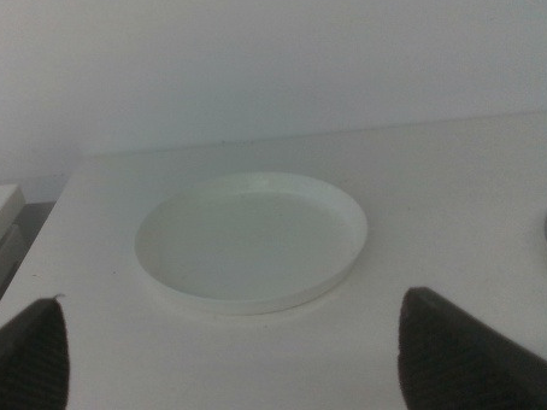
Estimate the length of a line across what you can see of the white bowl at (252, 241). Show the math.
Real size ≈ 18.0 cm
Edge pixels: (135, 249), (365, 238)
Size in the image = √((365 - 135)² + (249 - 238)²) = 230 px
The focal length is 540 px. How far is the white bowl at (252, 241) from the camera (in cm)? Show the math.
Distance from the camera = focal length · real size / size in the image = 540 · 18.0 / 230 = 42.3 cm
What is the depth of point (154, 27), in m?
0.56
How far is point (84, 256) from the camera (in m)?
0.46
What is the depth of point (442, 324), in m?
0.10
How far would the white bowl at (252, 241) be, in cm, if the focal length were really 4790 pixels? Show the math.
Distance from the camera = focal length · real size / size in the image = 4790 · 18.0 / 230 = 374.9 cm
